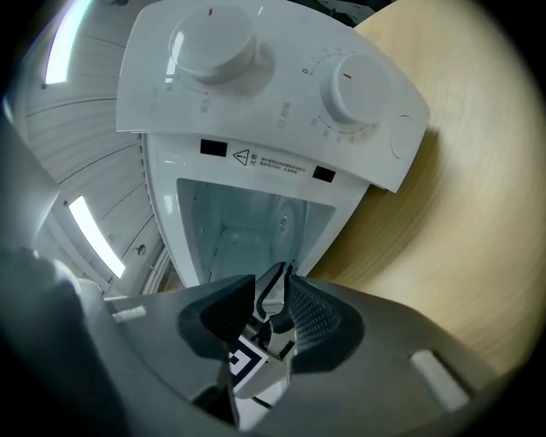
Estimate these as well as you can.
How far is the spot at pixel (204,241) from where the picture was taken?
~307 mm
How far does the spot at pixel (329,201) lie from the point of view of this shot?
~136 mm
The spot at pixel (273,305) — depth?
~281 mm
what is distance of the spot at pixel (369,175) to the camera
~85 mm
Work out how far the spot at pixel (175,154) is from the camera's viewpoint.
~88 mm
Compare the depth of the spot at pixel (180,259) and the spot at pixel (369,166); which is closer to the camera?
the spot at pixel (369,166)
Report the point-to-point distance between the spot at pixel (369,175) and the spot at pixel (204,241).
~353 mm
